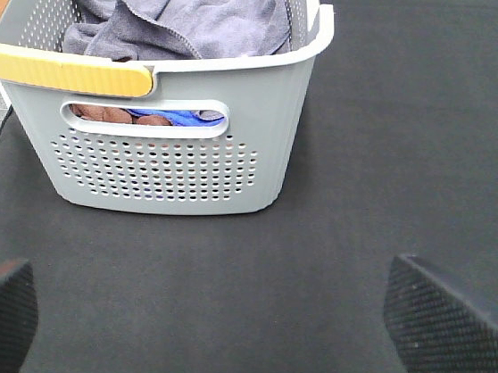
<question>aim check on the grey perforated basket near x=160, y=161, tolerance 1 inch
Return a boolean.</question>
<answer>False</answer>
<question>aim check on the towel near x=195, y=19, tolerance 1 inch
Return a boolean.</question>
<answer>False</answer>
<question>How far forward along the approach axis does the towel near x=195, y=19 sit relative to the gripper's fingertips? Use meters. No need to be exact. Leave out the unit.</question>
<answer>0.44</answer>
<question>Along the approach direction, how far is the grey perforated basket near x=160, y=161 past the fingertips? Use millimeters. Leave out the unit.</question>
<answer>236</answer>
